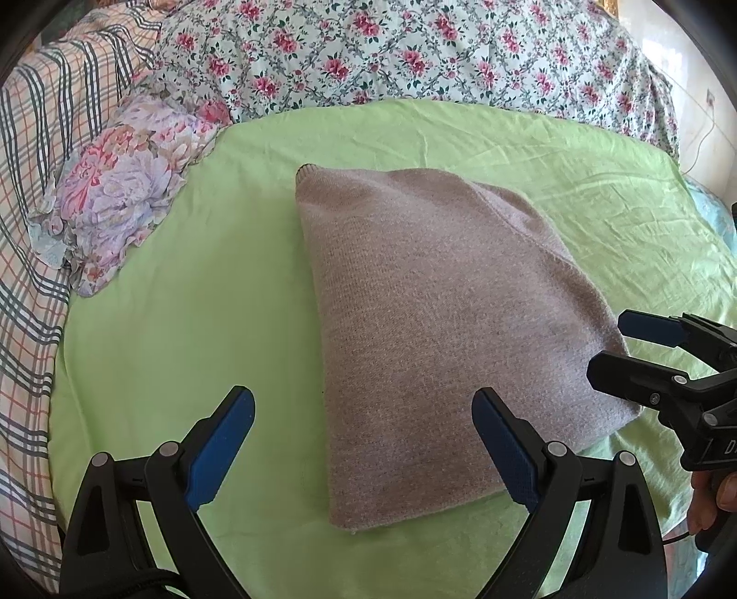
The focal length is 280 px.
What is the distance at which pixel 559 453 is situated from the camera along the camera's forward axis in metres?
0.062

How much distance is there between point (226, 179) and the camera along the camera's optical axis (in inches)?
14.94

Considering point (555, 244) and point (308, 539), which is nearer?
point (308, 539)

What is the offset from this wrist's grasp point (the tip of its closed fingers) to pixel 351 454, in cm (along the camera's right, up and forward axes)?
(-0.7, -4.0, 0.2)

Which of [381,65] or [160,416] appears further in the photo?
[381,65]

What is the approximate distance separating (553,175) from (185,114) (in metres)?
0.702

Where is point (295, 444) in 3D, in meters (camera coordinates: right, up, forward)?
(-0.047, -0.091, 0.173)

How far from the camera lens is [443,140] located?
0.388m

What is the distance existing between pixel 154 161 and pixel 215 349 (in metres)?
0.409

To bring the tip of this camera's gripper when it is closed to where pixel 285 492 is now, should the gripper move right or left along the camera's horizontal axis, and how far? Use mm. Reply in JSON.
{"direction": "left", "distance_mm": 51}

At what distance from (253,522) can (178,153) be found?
0.576 metres

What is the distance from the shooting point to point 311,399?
19.3 centimetres

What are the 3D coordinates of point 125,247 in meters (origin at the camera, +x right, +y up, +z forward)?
(-0.353, 0.090, 0.301)

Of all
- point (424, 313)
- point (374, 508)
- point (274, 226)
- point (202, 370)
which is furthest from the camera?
point (274, 226)

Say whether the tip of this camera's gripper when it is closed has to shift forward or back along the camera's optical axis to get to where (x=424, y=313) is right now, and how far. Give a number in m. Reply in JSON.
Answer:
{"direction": "forward", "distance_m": 0.028}

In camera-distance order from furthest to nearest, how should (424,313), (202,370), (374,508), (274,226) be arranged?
(274,226) > (202,370) > (424,313) > (374,508)

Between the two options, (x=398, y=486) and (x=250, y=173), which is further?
(x=250, y=173)

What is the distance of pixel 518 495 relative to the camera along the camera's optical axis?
6.3cm

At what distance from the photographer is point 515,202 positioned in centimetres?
25.4

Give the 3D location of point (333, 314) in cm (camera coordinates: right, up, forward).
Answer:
(-1.8, -0.4, 16.6)

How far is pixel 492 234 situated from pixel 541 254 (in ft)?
0.146

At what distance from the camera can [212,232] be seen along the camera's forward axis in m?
0.320

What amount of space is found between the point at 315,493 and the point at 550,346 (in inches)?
6.94

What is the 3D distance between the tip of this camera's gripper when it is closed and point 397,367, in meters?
0.023

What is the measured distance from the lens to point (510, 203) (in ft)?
0.829

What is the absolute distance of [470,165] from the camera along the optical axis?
1.213 feet

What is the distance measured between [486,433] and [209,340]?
0.761 feet
